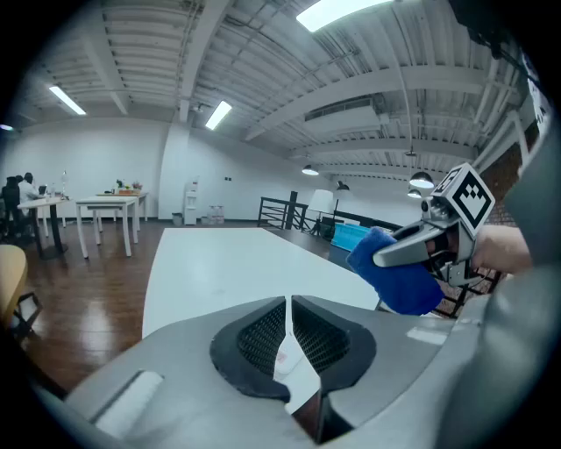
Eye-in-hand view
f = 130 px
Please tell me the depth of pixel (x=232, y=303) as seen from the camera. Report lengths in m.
Pixel (x=232, y=303) sits about 0.241 m away.
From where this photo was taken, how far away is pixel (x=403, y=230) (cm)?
It's about 18.4 cm away.
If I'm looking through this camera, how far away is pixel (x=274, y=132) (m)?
Close to 3.248 m.
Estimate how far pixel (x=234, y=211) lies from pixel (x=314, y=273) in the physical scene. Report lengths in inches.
Looks like 147.1 in.
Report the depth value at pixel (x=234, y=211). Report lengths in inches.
Looks like 148.8 in.
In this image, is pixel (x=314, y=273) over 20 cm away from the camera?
yes
